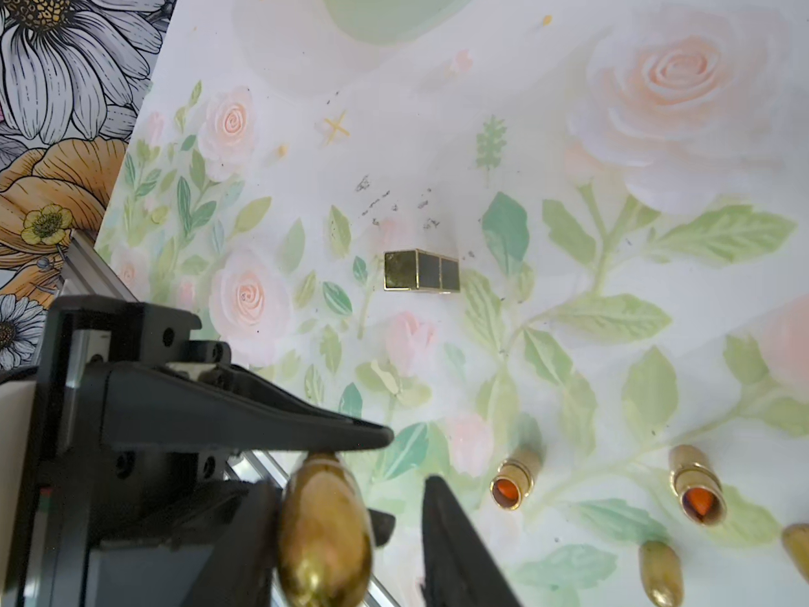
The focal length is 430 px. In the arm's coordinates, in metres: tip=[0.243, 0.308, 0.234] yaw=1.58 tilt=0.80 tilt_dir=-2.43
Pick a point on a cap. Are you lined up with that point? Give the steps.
Cap: at (324, 532)
Spot straight below the gripper: (544, 368)
Offset right in the picture ≈ 0.004 m
Offset up in the picture ≈ 0.000 m
Picture right, in the arm's axes = (cos(yaw), sin(yaw)) = (cos(1.58), sin(1.58)) = (-0.009, 1.000)
Picture up, in the arm's axes = (-sin(yaw), cos(yaw)) = (-1.000, -0.009)
Move = offset right * picture right + offset up * picture up = 0.004 * (-0.009, 1.000) + 0.000 * (-1.000, -0.009) = (0.000, 0.004) m
Goal = tip + move = (0.243, 0.308) + (0.000, 0.004) = (0.243, 0.312) m
Length of the move = sqrt(0.000^2 + 0.004^2) = 0.004 m
Lined up (within 0.02 m)? 0.004 < 0.02, so yes
